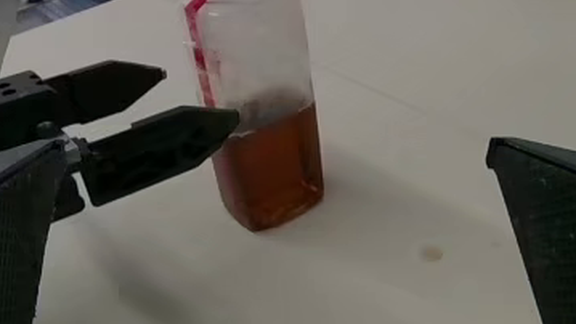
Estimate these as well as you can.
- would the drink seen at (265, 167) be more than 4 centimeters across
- yes
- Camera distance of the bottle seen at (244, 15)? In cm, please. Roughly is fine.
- about 31 centimeters
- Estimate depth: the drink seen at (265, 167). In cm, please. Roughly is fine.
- about 35 centimeters
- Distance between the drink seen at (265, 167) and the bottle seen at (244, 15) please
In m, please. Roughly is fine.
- about 0.09 meters
